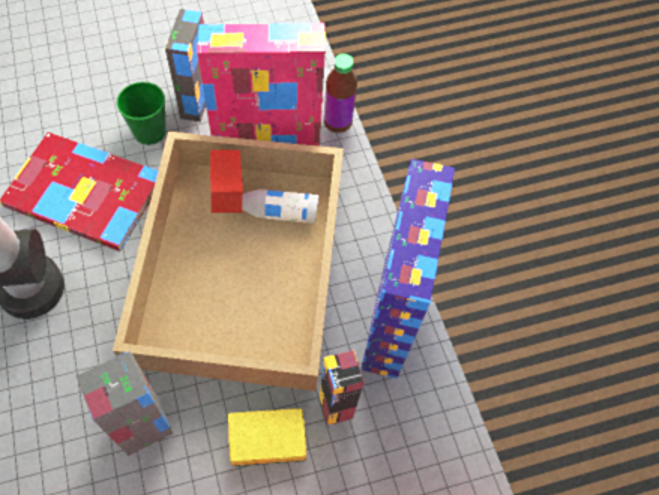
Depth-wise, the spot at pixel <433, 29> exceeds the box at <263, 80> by 1.288 m.
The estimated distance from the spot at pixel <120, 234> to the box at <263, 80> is 0.349 m.
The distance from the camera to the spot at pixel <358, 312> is 1.118 m.
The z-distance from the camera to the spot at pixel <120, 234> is 1.142 m.
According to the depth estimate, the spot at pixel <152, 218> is 1.096 m from the camera.
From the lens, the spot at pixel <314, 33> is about 1.037 m away.
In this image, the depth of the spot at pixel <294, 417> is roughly 1.000 m.
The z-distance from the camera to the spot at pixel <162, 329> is 1.083 m.
